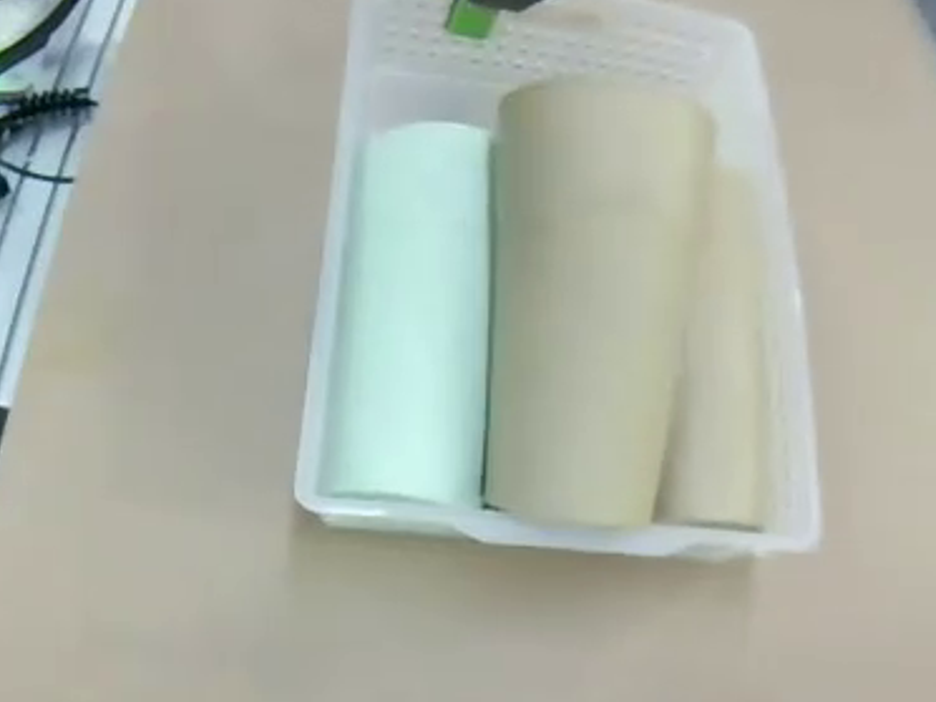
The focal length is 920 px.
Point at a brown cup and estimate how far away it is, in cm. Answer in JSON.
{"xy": [595, 295], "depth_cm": 30.6}
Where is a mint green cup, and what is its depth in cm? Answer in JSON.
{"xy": [403, 308], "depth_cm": 35.3}
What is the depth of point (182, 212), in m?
0.466
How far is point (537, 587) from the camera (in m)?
0.399
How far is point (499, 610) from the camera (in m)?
0.395
